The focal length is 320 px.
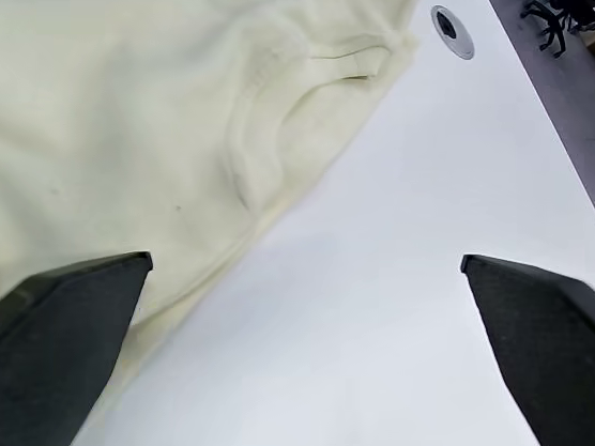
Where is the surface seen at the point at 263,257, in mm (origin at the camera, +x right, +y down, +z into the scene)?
(-16, 16, 153)

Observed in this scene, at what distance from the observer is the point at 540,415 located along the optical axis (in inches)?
2.52

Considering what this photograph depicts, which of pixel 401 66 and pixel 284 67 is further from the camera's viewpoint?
pixel 401 66

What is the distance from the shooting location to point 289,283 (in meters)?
0.155

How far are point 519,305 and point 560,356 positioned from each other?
1.4 centimetres

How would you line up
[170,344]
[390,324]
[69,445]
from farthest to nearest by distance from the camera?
[390,324] > [170,344] > [69,445]

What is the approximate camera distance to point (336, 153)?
0.194 metres

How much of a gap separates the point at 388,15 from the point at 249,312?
25.5cm

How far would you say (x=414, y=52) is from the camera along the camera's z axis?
10.70 inches

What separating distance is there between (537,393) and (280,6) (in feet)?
0.731

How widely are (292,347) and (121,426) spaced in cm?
6.9

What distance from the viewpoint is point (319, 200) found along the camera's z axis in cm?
18.1

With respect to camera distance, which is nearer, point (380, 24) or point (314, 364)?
point (314, 364)

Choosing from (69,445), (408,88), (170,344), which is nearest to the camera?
(69,445)

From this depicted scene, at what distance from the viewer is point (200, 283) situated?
0.435 feet

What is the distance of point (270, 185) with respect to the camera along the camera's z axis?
16.1cm

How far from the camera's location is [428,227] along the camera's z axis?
215 millimetres

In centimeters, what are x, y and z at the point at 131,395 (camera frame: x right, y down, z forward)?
(-5.8, 6.0, 11.3)

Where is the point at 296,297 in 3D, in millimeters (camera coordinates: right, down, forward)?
(0, 36, 155)

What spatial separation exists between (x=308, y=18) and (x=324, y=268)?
6.28 inches

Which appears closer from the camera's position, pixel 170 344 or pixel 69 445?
pixel 69 445

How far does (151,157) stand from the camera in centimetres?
13.4

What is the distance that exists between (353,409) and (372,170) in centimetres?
13.7
